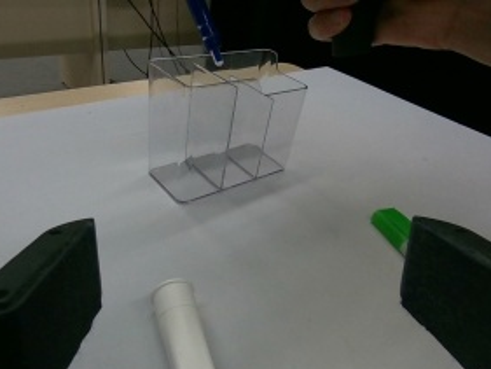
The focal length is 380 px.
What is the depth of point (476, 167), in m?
0.45
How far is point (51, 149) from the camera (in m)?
0.36
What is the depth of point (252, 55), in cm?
34.8
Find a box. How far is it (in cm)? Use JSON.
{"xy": [228, 123], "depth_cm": 29.4}
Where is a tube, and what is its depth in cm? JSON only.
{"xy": [189, 348], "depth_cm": 19.5}
